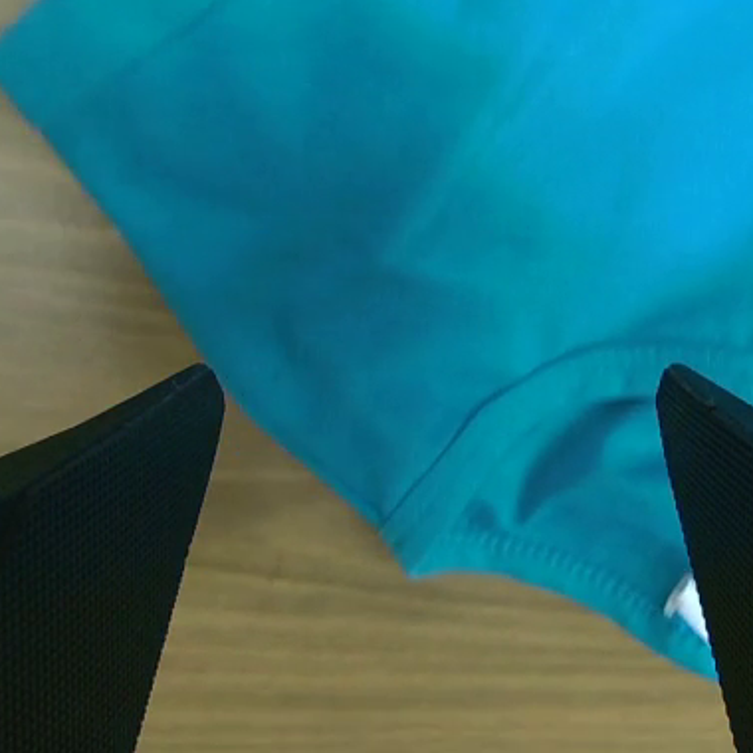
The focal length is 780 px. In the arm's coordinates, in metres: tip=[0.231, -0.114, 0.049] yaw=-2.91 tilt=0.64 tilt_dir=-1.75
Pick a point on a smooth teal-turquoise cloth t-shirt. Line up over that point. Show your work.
Smooth teal-turquoise cloth t-shirt: at (482, 113)
Going straight down, the gripper lands at: (393, 322)
Offset right in the image ≈ 0.022 m
Offset up in the image ≈ 0.048 m
Image right, in the arm's axes = (cos(yaw), sin(yaw)) = (cos(-2.91), sin(-2.91)) = (-0.973, -0.230)
Image up, in the arm's axes = (-sin(yaw), cos(yaw)) = (0.230, -0.973)
Move = offset right × image right + offset up × image up = 0.022 × (-0.973, -0.230) + 0.048 × (0.230, -0.973) = (-0.010, -0.052) m
New position = tip + move = (0.231, -0.114) + (-0.010, -0.052) = (0.221, -0.166) m
Length of the move = √((-0.010)² + (-0.052)²) = 0.053 m
Lined up to begin with (within 0.02 m)? 0.053 ≥ 0.02, so no
